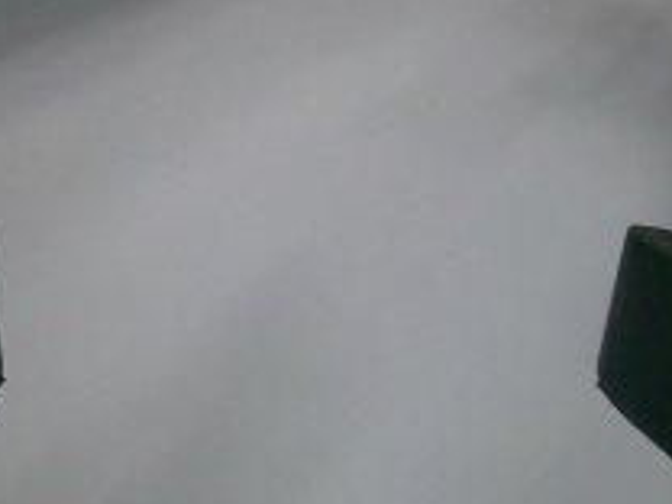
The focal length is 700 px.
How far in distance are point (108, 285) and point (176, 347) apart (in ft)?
0.08

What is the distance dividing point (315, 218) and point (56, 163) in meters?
0.08

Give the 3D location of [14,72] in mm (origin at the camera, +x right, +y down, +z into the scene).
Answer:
(-104, -58, 217)

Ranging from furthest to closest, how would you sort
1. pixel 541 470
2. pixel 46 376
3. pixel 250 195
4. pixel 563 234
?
1. pixel 563 234
2. pixel 250 195
3. pixel 541 470
4. pixel 46 376

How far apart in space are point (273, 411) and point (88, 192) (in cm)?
8.4

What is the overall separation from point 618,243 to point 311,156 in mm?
111

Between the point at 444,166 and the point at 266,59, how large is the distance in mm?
75

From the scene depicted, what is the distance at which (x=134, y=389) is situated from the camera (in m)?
0.17

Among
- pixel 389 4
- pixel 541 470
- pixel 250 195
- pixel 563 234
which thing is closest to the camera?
pixel 541 470

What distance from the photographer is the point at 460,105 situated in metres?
0.28

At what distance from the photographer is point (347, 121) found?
251 mm

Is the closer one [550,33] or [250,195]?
[250,195]

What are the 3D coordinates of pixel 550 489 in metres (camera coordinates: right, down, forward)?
(0.055, 0.062, 0.189)

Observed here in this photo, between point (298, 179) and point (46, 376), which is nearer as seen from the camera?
point (46, 376)

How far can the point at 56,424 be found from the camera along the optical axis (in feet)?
0.52

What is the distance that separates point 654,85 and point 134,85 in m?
0.23

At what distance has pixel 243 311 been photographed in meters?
0.19

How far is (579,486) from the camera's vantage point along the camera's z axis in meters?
0.19

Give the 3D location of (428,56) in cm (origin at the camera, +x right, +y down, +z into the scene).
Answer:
(3.5, -7.8, 28.7)

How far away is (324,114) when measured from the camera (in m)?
0.25

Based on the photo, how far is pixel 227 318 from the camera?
189mm

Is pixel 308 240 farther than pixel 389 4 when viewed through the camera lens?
No

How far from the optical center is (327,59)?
0.27 m
